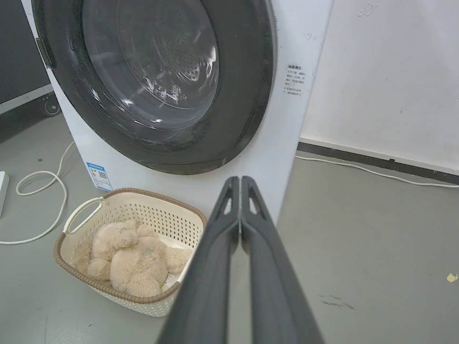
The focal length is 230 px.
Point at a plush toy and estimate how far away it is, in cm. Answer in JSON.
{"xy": [134, 261], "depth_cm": 50.6}
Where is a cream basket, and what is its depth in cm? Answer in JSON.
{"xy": [177, 221], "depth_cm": 61.9}
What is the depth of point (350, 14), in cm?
71.8
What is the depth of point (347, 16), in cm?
72.3
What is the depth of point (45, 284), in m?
0.56
